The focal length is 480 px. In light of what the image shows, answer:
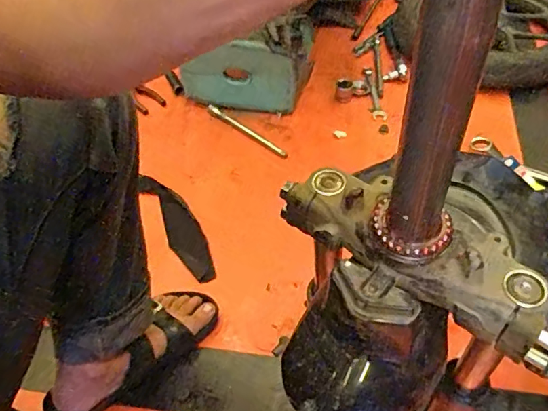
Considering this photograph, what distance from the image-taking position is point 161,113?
3.991 ft

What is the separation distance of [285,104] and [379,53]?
1.163 feet

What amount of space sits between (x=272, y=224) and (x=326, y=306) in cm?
59.7

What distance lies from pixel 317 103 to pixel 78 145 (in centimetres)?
80.5

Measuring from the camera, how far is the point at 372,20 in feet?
4.58

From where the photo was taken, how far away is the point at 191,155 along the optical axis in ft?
3.62

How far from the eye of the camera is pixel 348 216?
32.7 centimetres

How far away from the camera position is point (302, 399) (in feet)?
1.10

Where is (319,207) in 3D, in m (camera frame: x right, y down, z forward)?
(0.033, 0.001, 0.342)

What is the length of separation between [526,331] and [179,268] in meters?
0.69

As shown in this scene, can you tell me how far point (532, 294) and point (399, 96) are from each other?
98.7cm

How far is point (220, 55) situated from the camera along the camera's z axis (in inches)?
43.05

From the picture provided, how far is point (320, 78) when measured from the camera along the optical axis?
1.23 meters

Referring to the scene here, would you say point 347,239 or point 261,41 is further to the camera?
point 261,41

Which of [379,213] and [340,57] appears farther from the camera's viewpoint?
[340,57]

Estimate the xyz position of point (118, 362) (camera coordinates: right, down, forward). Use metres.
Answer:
(-0.214, 0.217, 0.677)

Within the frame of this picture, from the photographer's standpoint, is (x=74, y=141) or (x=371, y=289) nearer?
(x=371, y=289)

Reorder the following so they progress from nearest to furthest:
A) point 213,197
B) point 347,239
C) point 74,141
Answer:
point 347,239 < point 74,141 < point 213,197

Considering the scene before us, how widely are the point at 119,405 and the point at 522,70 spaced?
44.62 inches

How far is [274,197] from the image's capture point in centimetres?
99.2

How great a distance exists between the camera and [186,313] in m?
0.78

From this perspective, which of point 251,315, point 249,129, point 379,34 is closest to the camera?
point 251,315

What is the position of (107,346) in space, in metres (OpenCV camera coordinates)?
(-0.213, 0.181, 0.629)
